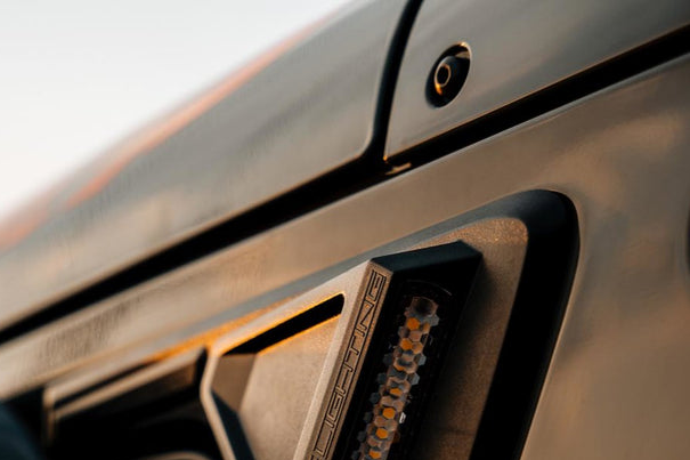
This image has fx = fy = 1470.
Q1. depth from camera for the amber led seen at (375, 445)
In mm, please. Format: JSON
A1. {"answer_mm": 467}

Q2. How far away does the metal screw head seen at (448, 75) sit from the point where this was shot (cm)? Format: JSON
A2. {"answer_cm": 50}

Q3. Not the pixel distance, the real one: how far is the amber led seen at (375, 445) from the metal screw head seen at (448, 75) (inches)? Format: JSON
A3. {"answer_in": 5}

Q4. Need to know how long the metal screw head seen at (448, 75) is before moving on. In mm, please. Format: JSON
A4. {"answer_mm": 23}

